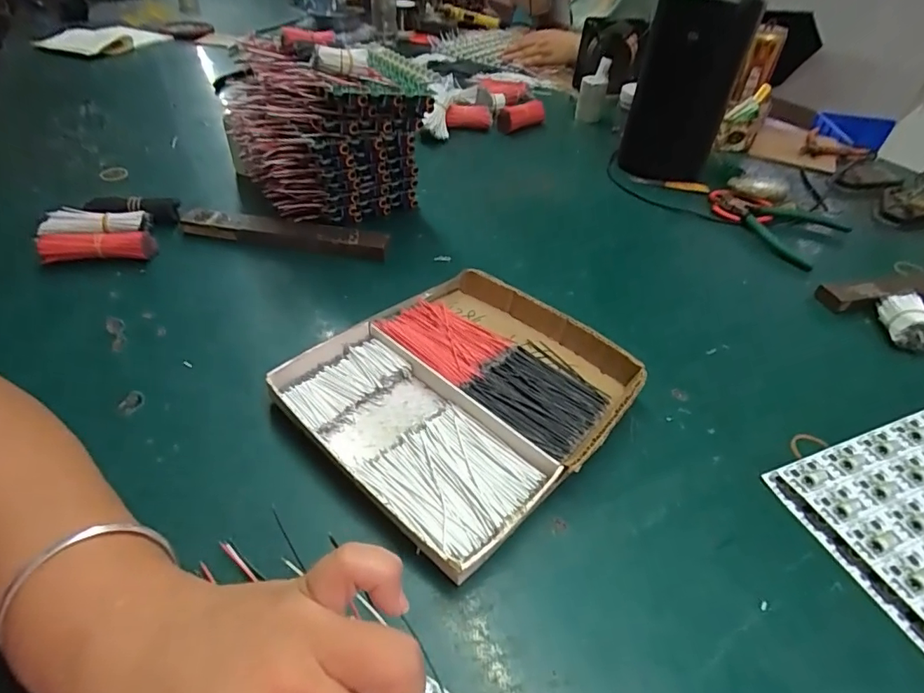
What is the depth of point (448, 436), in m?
0.337
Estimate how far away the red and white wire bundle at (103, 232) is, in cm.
47.5
